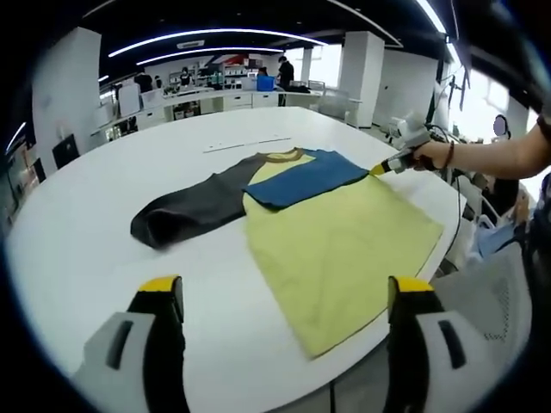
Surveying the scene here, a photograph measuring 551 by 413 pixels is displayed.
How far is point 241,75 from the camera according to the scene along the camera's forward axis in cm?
468.5

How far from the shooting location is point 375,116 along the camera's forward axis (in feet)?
14.028

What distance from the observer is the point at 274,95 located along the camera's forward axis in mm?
2281

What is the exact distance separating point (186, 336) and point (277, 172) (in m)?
0.352

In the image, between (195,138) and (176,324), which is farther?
(195,138)

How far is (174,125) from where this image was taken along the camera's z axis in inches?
29.63

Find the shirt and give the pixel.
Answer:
(344,241)

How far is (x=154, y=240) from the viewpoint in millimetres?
217

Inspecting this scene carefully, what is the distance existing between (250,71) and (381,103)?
3.973 metres

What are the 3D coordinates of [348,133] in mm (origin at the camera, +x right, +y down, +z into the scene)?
(286, -310, 736)

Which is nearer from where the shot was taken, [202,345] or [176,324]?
[176,324]

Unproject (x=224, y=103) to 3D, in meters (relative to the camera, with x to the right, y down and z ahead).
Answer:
(-0.772, -1.282, 2.002)

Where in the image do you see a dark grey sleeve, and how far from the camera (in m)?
(185, 211), 0.282 m

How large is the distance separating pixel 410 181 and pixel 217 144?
603 mm

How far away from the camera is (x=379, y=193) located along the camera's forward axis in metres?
0.377

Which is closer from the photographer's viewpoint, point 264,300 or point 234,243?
point 264,300

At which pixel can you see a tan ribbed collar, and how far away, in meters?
[276, 157], 0.455 meters

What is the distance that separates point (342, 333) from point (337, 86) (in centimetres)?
524.9

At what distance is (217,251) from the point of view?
233mm

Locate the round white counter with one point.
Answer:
(77, 224)

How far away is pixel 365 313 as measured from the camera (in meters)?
0.173

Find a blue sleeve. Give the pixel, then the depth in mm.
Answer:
[301,176], 391 mm
